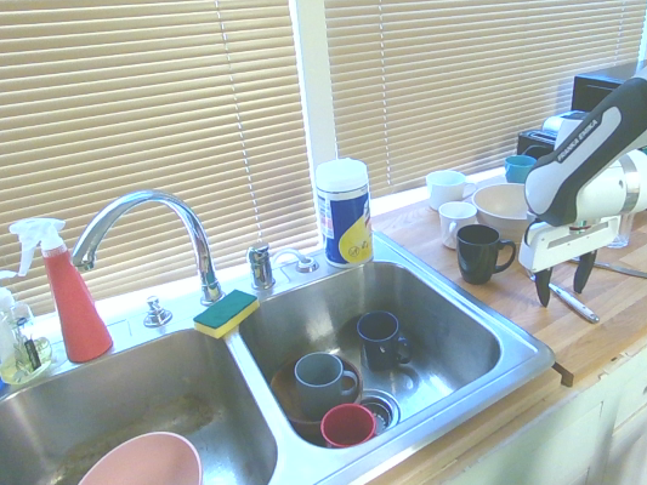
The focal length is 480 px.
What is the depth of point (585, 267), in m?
0.858
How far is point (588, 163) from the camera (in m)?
0.563
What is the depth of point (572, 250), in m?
0.808
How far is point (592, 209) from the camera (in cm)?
63.5
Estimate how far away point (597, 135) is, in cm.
54.6
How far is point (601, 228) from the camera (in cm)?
82.4
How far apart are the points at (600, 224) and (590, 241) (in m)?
0.033
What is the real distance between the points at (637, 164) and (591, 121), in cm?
14.2
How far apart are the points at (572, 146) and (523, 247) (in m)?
0.248
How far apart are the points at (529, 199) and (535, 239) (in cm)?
12.3
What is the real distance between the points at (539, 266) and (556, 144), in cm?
20.2
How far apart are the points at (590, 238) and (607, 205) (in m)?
0.201
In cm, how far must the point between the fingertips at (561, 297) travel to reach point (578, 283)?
4.3
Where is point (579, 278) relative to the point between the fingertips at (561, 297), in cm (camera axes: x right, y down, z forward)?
3.4, -3.6, 0.1
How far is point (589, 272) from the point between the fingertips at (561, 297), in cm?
6.8
